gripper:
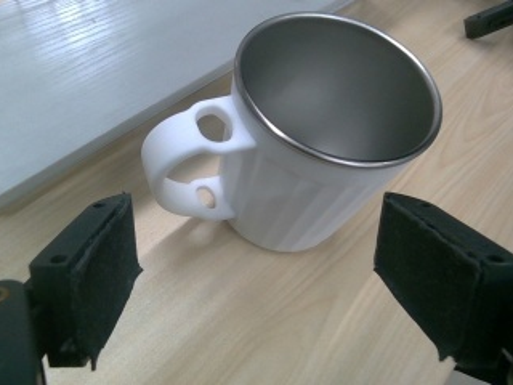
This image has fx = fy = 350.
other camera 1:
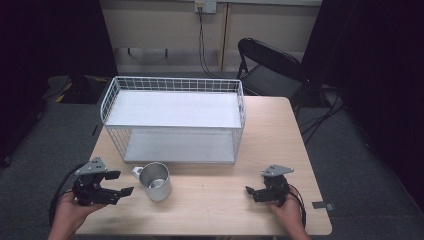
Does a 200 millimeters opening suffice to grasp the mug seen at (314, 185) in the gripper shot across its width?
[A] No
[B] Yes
[B] Yes
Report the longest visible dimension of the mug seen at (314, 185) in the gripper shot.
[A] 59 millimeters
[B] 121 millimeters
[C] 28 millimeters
[B] 121 millimeters
